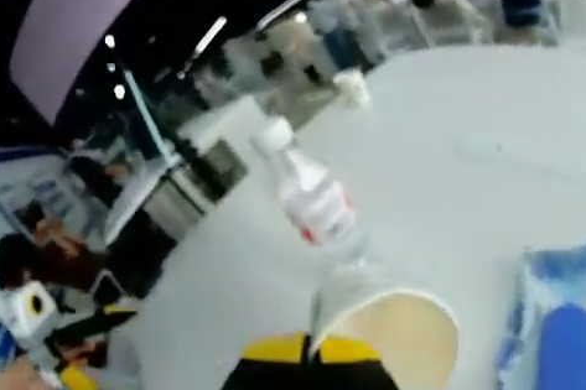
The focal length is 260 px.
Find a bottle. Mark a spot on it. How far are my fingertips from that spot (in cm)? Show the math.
Where the fingertips would meet: pixel (328, 323), depth ≈ 12.8 cm
Bottle: pixel (314, 199), depth ≈ 20.8 cm
Ahead = object depth - fingertip depth = 20.8 - 12.8 = 8.0 cm
Right of the fingertips ≈ -0.5 cm
Down from the fingertips ≈ -6.9 cm
Straight-line distance = √(ahead² + right² + down²) = √(8.0² + (-0.5)² + (-6.9)²) = 10.6 cm
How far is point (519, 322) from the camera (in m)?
0.143
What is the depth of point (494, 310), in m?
0.170
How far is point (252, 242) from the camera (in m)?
0.419
